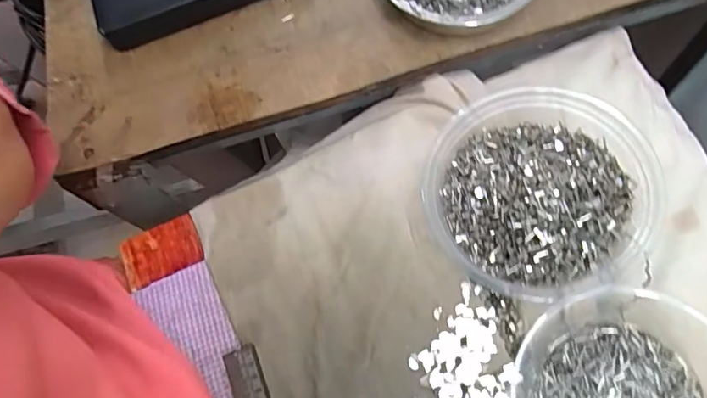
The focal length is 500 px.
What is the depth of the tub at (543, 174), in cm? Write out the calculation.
Edge pixels: (422, 194), (660, 194)
Actual span: about 15.0 cm
Span in pixels = 660 - 422 = 238 px
Depth = focal length * actual span / span in pixels = 500 * 15.0 / 238 = 31.5 cm
